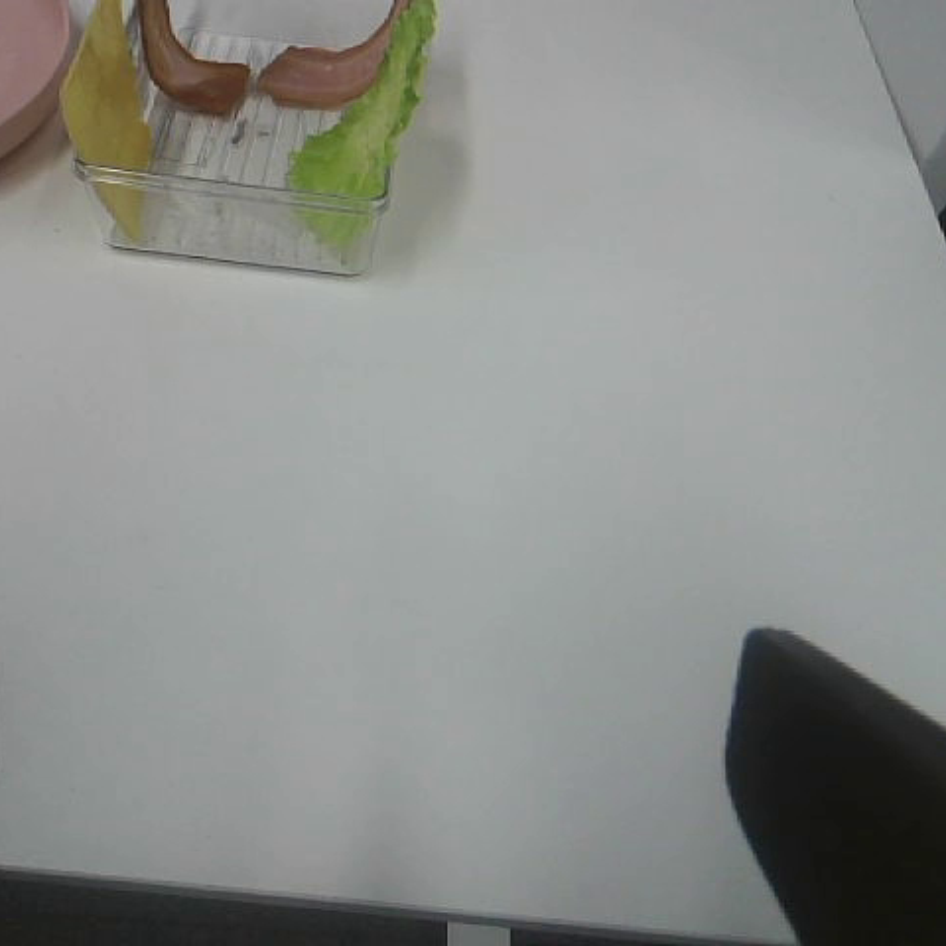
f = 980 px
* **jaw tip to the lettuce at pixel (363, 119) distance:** 36.0 centimetres.
